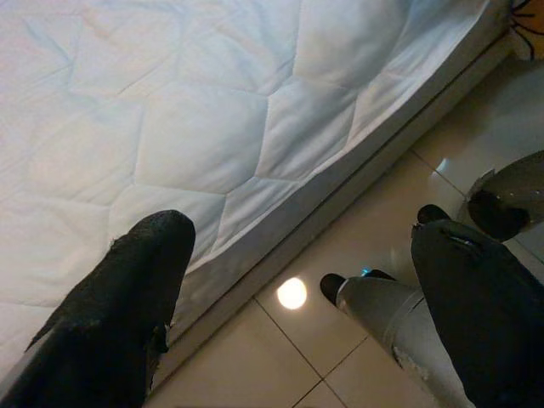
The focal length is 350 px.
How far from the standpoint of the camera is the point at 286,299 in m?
0.822

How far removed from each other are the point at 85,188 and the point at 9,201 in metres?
0.082

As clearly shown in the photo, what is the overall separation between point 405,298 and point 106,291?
33.9 centimetres

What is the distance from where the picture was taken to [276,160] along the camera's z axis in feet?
1.192

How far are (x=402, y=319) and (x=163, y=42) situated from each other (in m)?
0.358

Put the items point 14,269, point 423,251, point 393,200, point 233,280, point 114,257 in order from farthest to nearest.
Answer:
1. point 393,200
2. point 233,280
3. point 14,269
4. point 423,251
5. point 114,257

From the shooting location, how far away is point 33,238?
1.104 feet

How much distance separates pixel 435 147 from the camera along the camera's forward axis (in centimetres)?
85.6

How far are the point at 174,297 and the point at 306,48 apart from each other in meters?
0.311

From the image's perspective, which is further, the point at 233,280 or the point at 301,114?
the point at 233,280

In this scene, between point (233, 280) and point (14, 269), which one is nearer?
point (14, 269)

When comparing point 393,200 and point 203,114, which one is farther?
point 393,200

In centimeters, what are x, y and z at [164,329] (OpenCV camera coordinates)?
(-2.6, 2.9, 8.0)

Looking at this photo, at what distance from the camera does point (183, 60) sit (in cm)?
34.2

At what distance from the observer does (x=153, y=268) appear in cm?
7.4

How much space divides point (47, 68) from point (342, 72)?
0.314 meters

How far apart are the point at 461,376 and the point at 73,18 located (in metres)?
0.465

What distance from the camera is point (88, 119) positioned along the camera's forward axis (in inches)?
13.68

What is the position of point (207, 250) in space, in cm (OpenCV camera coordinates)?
(-7.3, 4.8, 37.9)

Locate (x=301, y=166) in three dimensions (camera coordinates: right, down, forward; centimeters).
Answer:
(2.9, -4.4, 38.4)

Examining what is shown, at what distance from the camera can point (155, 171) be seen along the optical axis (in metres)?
0.335

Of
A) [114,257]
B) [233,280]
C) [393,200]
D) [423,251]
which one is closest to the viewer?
[114,257]

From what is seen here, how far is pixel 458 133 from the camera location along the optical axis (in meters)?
0.857
